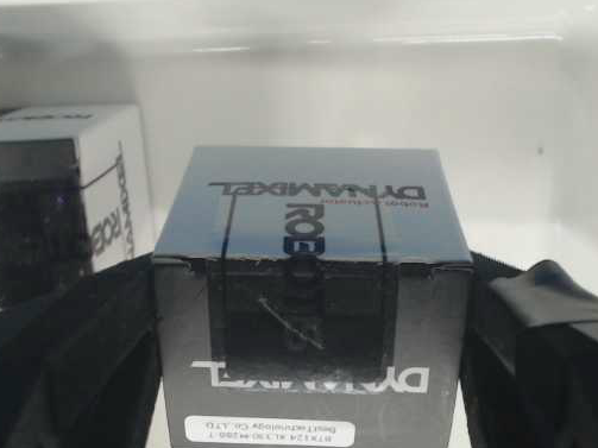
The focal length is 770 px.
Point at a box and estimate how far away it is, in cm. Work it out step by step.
Pixel: (315, 266)
Opposite edges: (157, 298), (467, 303)
Apparent size = sqrt((467 - 157)**2 + (303 - 298)**2) = 310 px
Real size ~ 5.6 cm
Depth = focal length * real size / apparent size = 770 * 5.6 / 310 = 13.9 cm
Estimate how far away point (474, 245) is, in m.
0.24
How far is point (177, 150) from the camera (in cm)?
23.7
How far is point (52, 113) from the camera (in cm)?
22.0
